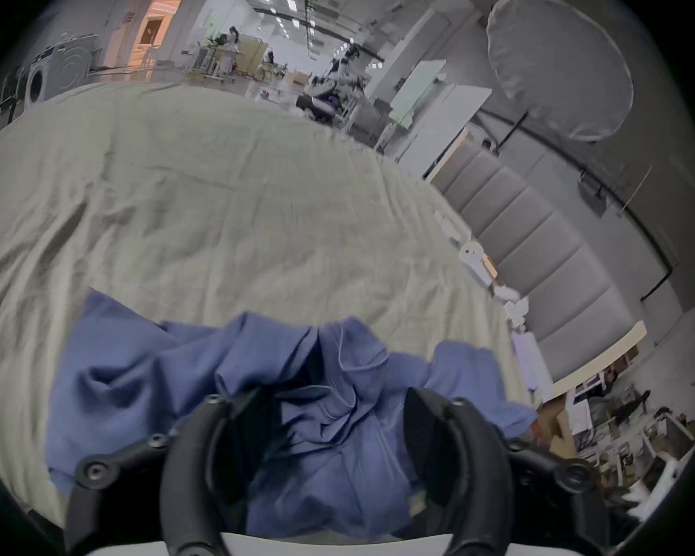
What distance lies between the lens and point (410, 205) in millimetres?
616

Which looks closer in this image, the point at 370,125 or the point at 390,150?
the point at 390,150

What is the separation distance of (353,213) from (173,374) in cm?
34.2

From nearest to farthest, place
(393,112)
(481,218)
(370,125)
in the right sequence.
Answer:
(481,218)
(393,112)
(370,125)

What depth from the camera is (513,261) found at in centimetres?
68.9

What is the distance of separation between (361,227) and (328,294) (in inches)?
6.58

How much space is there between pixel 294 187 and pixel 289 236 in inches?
4.92

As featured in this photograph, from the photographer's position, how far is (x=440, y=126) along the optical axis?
2457 millimetres

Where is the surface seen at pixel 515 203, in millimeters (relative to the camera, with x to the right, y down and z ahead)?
(651, -298, 701)

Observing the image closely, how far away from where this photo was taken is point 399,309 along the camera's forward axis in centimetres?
28.0

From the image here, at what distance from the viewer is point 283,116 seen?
0.629 meters

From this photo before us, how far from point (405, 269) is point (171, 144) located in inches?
16.53

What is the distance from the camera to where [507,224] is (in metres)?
0.725

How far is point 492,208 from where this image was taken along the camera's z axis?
2.585 ft

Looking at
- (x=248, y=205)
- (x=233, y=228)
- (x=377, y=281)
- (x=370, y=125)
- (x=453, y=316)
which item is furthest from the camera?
(x=370, y=125)

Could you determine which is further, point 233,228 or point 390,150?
point 390,150

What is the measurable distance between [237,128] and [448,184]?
3.227 feet

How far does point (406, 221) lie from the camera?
50.2 centimetres

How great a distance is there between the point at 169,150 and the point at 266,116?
1.417 feet

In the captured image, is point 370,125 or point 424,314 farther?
point 370,125

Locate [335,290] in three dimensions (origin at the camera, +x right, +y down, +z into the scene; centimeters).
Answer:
(-1.3, 1.3, 23.7)

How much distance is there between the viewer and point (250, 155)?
32.6cm

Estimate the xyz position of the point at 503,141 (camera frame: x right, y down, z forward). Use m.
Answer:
(1.067, -0.939, 1.128)
